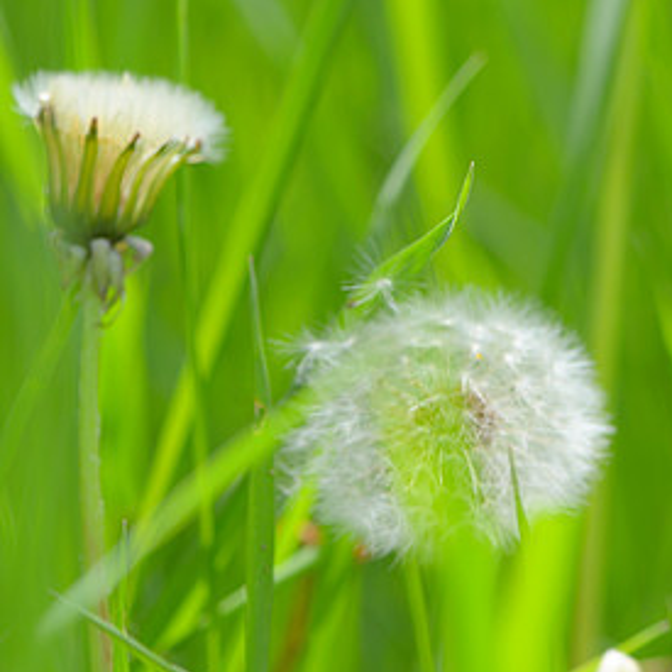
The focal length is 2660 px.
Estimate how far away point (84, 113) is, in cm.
39.5
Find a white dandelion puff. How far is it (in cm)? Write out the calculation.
Location: (445, 421)
Edge pixels: (282, 453), (599, 392)
Size in pixels = √((599 − 282)² + (453 − 392)²) = 323 px
Real size ≈ 4.9 cm
Distance = focal length × real size ÷ size in pixels = 2660 × 4.9 ÷ 323 = 40.4 cm
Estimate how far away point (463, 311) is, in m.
0.401
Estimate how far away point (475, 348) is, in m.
0.399
